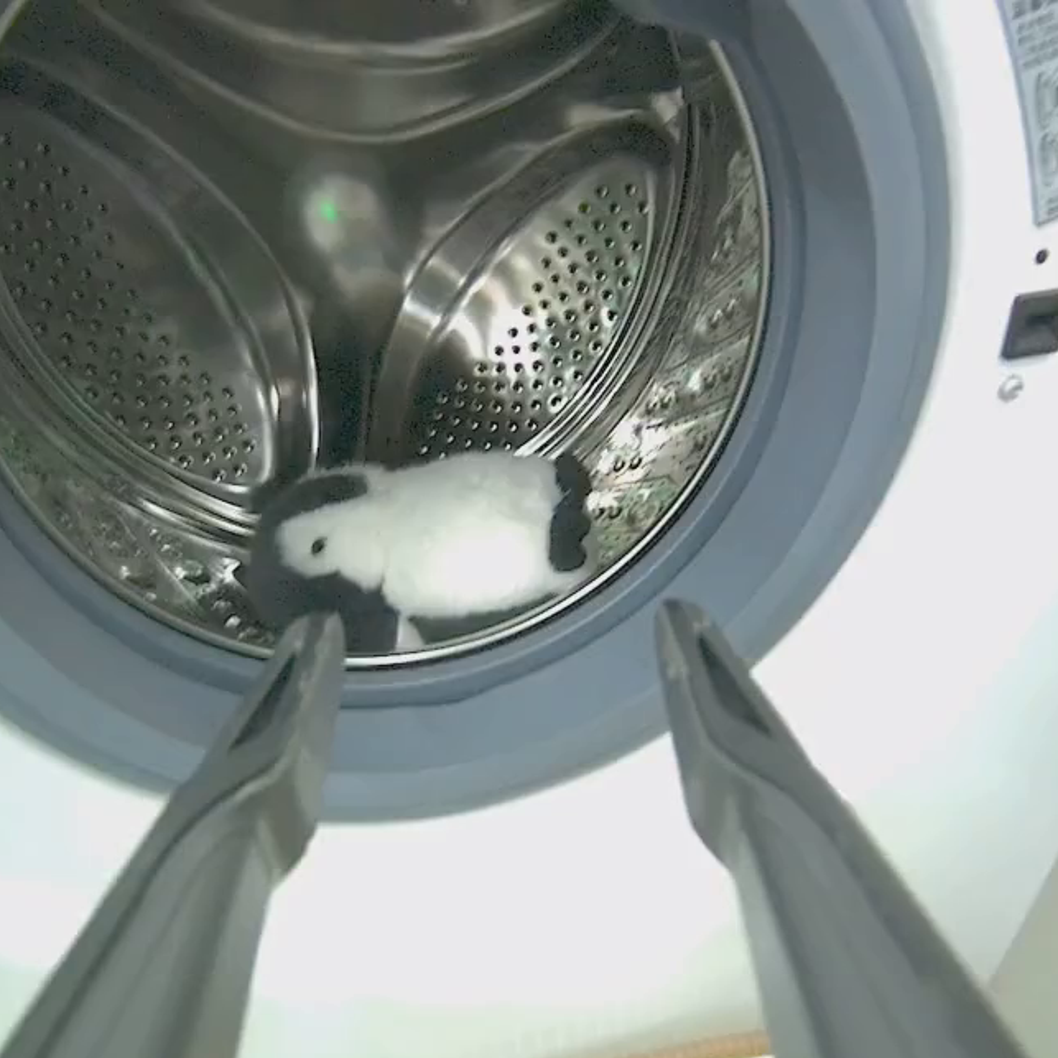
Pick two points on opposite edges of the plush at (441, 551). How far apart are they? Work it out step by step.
Physical size: about 20.6 cm
Edge pixels: (240, 573), (585, 536)
Size in pixels = sqrt((585 - 240)^2 + (573 - 536)^2) = 347 px
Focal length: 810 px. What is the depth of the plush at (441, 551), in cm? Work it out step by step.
Depth = focal length * physical size / size in pixels = 810 * 20.6 / 347 = 48.1 cm
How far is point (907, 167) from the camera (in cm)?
22.4
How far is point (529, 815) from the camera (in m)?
0.34
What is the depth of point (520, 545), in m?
0.46
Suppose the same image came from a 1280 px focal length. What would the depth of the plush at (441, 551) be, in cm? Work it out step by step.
Depth = focal length * physical size / size in pixels = 1280 * 20.6 / 347 = 76.0 cm
